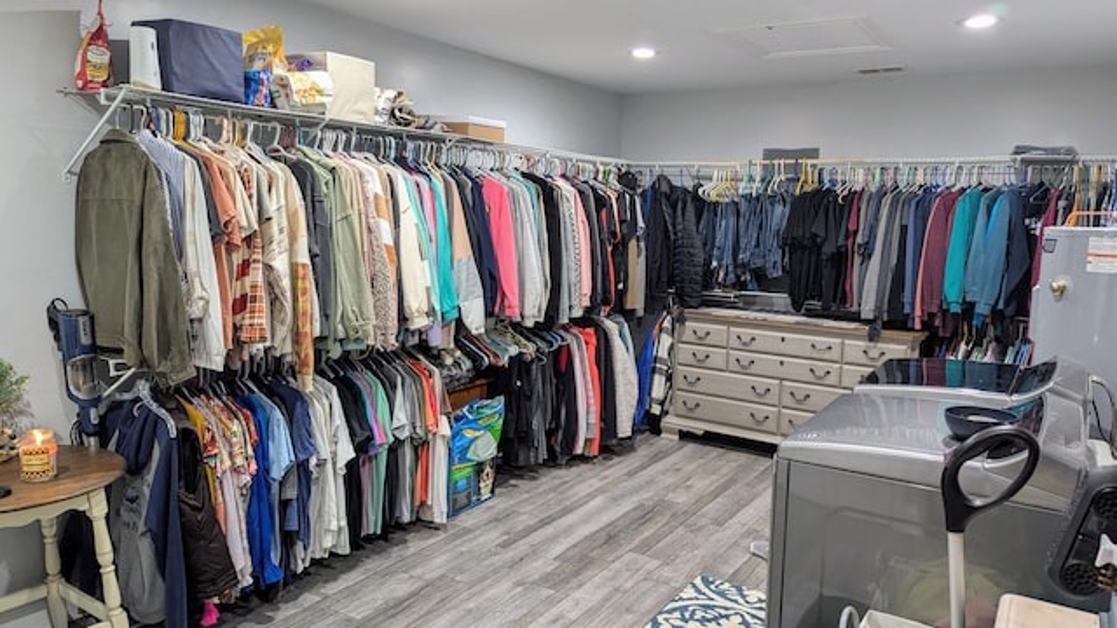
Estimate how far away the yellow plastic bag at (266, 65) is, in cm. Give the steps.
Opposite edges: (261, 27), (266, 106)
Physical size ≈ 29.8 cm
Size in the image = √((266 - 261)² + (106 - 27)²) = 79 px
Focal length ≈ 760 px
Depth = focal length · physical size / size in the image = 760 · 29.8 / 79 = 286.7 cm
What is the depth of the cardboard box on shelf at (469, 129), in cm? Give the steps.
Opposite edges: (431, 117), (506, 128)
Physical size ≈ 38.3 cm
Size in the image = √((506 - 431)² + (128 - 117)²) = 76 px
Depth = focal length · physical size / size in the image = 760 · 38.3 / 76 = 383.0 cm
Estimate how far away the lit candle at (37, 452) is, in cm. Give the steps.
Opposite edges: (37, 428), (37, 482)
Physical size ≈ 15.7 cm
Size in the image = 482 - 428 = 54 px
Depth = focal length · physical size / size in the image = 760 · 15.7 / 54 = 221.0 cm
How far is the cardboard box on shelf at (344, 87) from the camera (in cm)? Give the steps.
Opposite edges: (290, 72), (375, 72)
Physical size ≈ 35.2 cm
Size in the image = 375 - 290 = 85 px
Depth = focal length · physical size / size in the image = 760 · 35.2 / 85 = 314.7 cm
